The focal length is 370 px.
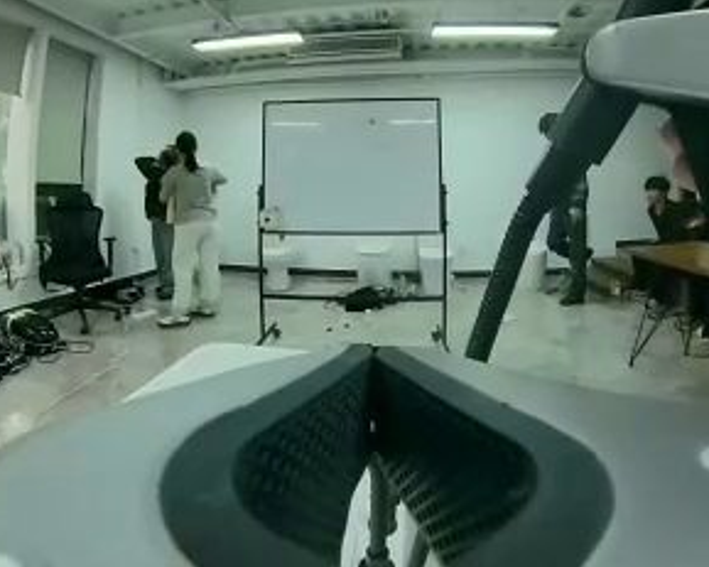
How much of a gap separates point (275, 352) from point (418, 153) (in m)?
1.514

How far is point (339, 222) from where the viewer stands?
2335mm

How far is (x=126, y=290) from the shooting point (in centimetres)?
335.7

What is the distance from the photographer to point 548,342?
2501mm

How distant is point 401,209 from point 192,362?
1536mm

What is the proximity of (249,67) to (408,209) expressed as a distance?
305.9 centimetres

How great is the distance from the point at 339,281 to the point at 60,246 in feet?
9.231

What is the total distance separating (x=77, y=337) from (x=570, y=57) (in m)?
5.458

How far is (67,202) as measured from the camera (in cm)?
281.0

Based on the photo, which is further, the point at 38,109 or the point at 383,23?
the point at 383,23

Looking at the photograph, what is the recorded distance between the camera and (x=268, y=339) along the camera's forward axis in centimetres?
269.2

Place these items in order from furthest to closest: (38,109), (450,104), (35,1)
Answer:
(450,104)
(38,109)
(35,1)

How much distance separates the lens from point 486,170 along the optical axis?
3925 millimetres

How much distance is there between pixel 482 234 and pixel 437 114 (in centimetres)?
228.3

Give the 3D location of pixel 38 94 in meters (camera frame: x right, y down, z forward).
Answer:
(-2.790, -1.425, 2.355)

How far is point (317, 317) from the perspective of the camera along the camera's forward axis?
311.1cm

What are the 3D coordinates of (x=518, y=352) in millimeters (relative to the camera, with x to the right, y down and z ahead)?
(1070, 490, 2402)

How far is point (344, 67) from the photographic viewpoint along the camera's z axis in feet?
11.584

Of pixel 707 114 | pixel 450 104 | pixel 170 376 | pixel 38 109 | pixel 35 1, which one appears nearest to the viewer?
pixel 707 114

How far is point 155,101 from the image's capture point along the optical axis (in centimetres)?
381.0

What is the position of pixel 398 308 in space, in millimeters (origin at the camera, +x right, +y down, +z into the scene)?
(384, 221, 3310)

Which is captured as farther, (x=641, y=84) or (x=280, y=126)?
(x=280, y=126)

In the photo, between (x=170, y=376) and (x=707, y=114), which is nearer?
(x=707, y=114)
